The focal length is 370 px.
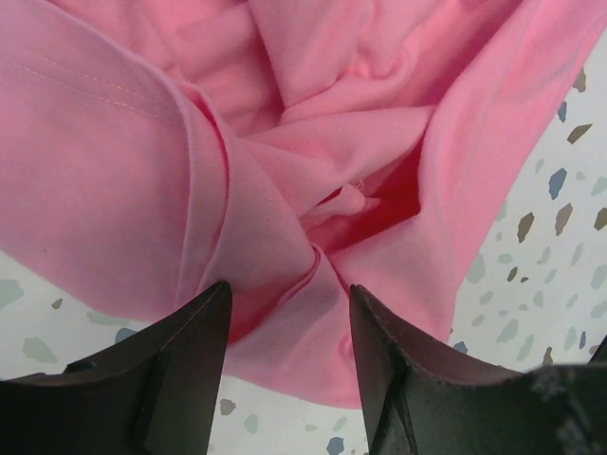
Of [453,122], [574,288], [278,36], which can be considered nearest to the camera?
[278,36]

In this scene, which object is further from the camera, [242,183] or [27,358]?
[27,358]

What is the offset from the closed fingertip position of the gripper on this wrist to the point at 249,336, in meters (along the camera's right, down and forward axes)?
(-0.017, 0.020, 0.006)

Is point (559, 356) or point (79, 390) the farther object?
point (559, 356)

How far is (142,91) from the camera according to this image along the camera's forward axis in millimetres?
112

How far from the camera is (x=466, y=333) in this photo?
23.8 centimetres

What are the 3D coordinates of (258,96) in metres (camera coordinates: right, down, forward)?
(-0.021, -0.055, 0.150)

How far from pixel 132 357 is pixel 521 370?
28.3 cm

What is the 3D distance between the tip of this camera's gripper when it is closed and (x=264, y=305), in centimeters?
1.3

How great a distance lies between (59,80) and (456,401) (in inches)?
5.49

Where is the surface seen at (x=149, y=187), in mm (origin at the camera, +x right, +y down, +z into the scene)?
(-53, -14, 122)

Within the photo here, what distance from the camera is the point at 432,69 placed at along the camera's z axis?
6.77 inches

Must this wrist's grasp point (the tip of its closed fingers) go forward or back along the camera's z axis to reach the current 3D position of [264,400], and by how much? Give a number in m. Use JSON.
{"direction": "forward", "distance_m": 0.056}

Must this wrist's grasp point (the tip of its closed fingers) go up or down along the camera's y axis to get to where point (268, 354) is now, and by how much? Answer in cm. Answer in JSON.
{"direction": "down", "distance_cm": 3.1}

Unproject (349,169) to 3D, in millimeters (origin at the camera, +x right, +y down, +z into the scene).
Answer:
(14, -22, 131)

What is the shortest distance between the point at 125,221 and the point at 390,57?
116mm

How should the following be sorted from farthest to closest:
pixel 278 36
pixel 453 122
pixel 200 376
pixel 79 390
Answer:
pixel 453 122, pixel 278 36, pixel 200 376, pixel 79 390

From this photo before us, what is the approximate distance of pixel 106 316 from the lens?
0.163 m

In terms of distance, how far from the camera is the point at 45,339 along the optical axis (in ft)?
0.516

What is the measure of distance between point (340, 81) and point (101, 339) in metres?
0.151

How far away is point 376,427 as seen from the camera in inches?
3.73

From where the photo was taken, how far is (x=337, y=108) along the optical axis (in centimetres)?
13.6

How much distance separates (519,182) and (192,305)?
0.633 feet

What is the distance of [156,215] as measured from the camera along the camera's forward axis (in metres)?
0.124

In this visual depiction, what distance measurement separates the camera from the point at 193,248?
123 millimetres

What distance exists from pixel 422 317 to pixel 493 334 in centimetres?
11.5

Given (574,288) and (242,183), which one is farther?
(574,288)
